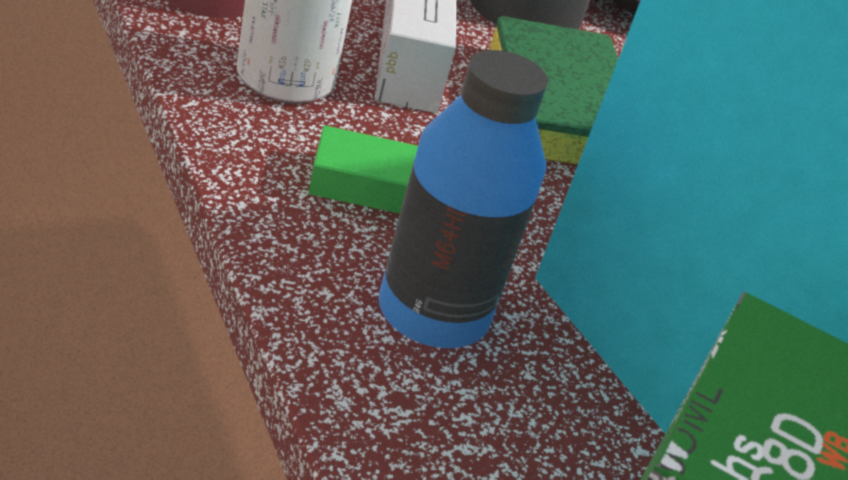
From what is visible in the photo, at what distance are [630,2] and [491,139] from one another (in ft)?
1.19

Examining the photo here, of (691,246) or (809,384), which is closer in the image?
(809,384)

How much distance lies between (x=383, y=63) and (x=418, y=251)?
0.576ft

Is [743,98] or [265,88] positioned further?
[265,88]

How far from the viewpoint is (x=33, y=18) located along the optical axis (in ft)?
6.90

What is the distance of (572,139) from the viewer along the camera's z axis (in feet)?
1.90

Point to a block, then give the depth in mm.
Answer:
[362, 169], 514 mm

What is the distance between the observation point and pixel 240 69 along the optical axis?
575mm

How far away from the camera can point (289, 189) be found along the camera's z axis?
521 mm

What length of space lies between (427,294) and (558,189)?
151 millimetres

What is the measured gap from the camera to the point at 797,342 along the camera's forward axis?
29.3 centimetres

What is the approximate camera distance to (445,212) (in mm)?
419

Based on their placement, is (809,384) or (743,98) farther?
(743,98)

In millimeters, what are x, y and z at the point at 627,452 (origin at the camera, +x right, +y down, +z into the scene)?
(81, 85, 439)

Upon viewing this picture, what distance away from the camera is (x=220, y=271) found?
480 mm

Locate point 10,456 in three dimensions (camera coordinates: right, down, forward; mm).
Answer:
(-506, 265, 1347)

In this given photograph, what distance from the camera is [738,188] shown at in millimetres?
395

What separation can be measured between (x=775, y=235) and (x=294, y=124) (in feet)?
0.87
